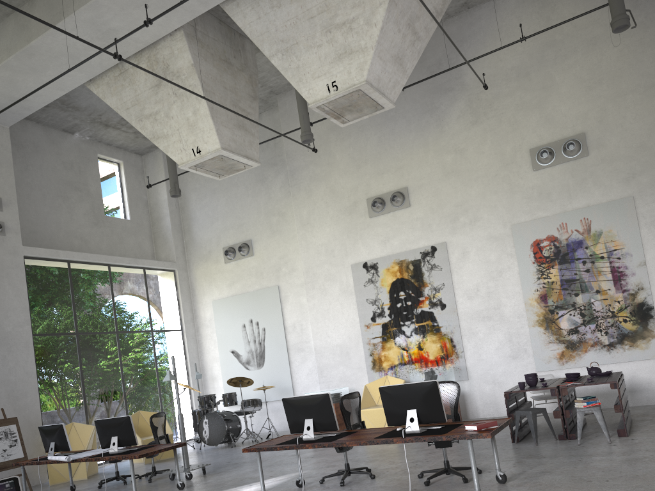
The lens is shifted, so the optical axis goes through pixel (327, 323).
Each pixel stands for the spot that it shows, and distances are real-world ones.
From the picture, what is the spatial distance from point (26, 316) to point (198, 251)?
17.9ft

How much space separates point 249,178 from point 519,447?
34.4 ft

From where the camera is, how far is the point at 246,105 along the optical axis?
37.1 ft

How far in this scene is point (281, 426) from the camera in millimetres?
14985

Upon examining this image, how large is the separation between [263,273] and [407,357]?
4.84 meters

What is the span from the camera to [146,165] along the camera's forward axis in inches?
661

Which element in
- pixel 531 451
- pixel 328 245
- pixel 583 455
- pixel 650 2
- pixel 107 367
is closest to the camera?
pixel 583 455

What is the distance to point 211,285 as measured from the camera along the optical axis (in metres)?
16.2

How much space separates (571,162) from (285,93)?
7.22 meters

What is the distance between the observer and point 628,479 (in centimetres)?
577

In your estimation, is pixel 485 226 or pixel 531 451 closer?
pixel 531 451

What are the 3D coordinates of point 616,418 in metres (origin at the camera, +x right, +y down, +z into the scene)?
(4.85, 1.59, 9.42)

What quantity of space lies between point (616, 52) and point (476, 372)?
262 inches

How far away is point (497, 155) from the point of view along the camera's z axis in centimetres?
1162

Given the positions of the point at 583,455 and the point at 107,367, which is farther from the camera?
the point at 107,367

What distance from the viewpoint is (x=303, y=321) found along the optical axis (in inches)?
575

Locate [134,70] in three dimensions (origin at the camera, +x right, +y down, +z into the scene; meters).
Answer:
(-3.66, -4.81, 10.67)

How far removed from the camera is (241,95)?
11202 mm

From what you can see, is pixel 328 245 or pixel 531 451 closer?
pixel 531 451

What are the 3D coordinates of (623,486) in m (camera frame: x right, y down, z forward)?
(2.92, 1.61, 5.53)

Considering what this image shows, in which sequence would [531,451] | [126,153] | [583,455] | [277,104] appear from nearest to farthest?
[583,455] < [531,451] < [277,104] < [126,153]

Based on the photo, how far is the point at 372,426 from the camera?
38.9 feet

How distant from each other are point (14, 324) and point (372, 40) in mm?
9071
